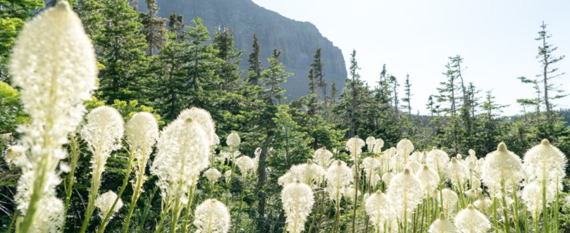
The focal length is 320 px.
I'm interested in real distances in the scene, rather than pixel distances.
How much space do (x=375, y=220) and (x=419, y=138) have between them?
1414 inches

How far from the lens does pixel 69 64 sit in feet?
3.69

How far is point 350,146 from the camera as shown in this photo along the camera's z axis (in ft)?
19.5

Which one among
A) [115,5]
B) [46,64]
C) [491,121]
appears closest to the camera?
[46,64]

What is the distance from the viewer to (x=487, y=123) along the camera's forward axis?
28.2 m

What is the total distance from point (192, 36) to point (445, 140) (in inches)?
953

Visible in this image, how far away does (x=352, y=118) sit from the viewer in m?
26.6

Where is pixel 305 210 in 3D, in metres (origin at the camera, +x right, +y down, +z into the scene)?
(0.21, 0.96, 3.21)

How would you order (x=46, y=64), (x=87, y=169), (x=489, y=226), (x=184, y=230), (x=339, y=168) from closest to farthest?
(x=46, y=64)
(x=184, y=230)
(x=489, y=226)
(x=339, y=168)
(x=87, y=169)

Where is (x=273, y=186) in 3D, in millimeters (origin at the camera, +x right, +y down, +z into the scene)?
(-350, 2152, 9789)

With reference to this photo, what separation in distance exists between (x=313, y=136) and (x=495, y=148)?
1926 cm

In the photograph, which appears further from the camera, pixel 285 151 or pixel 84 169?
pixel 285 151

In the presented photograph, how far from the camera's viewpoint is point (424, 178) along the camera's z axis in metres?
4.05

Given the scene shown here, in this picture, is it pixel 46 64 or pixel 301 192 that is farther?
pixel 301 192

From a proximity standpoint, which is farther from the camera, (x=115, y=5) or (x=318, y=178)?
(x=115, y=5)

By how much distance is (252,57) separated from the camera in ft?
103

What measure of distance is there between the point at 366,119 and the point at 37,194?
28663 millimetres

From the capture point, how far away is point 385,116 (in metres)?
29.7

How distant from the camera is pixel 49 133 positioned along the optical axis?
108cm

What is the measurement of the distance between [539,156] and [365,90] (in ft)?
103

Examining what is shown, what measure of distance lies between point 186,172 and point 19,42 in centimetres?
102

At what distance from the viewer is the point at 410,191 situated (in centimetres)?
324

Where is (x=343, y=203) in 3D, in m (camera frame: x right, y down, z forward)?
(1.66, 2.46, 8.98)
